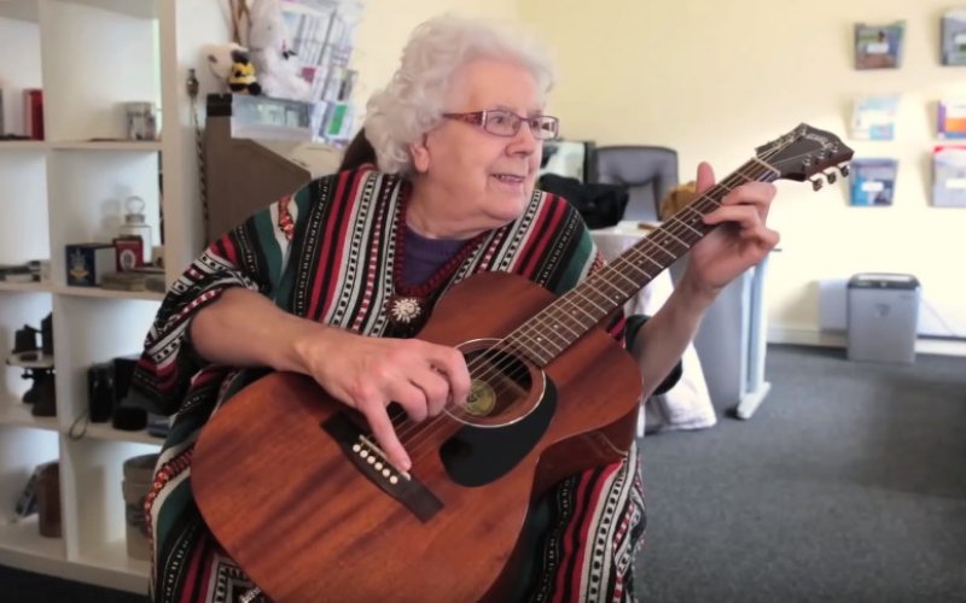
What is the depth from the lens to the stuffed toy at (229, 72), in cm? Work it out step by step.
Opposite edges: (231, 42), (254, 95)
Actual size parallel to the image plane ≈ 11.9 cm
Apparent size = √((254 − 231)² + (95 − 42)²) = 58 px
Focal length ≈ 910 px
Distance from the camera = focal length × actual size ÷ apparent size = 910 × 11.9 ÷ 58 = 186.7 cm
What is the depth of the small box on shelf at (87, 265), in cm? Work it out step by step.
Opposite edges: (65, 264), (116, 264)
Actual size parallel to the image plane ≈ 11.2 cm
Apparent size = 116 − 65 = 51 px
Distance from the camera = focal length × actual size ÷ apparent size = 910 × 11.2 ÷ 51 = 199.8 cm
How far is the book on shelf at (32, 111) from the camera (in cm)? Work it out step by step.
Opposite edges: (33, 88), (34, 139)
Actual size parallel to the image plane ≈ 12.1 cm
Apparent size = √((34 − 33)² + (139 − 88)²) = 51 px
Distance from the camera = focal length × actual size ÷ apparent size = 910 × 12.1 ÷ 51 = 215.9 cm
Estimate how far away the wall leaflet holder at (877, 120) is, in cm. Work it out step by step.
Opposite edges: (850, 117), (896, 117)
Actual size parallel to the image plane ≈ 24.2 cm
Apparent size = 896 − 850 = 46 px
Distance from the camera = focal length × actual size ÷ apparent size = 910 × 24.2 ÷ 46 = 478.7 cm
